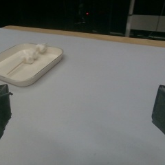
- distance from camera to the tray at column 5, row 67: 33 cm
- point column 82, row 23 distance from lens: 192 cm
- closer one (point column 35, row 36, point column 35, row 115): point column 35, row 115
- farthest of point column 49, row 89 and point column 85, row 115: point column 49, row 89
